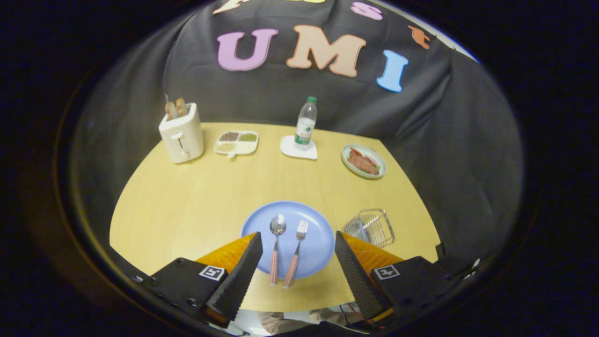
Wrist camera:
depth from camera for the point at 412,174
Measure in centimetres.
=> 83.9 cm
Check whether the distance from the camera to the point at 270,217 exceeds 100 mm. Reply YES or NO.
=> YES
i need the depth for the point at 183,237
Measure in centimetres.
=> 22.0 cm
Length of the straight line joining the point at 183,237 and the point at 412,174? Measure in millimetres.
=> 1167 mm
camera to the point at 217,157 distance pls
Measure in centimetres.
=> 42.1 cm
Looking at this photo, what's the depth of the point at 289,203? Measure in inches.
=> 13.1 in
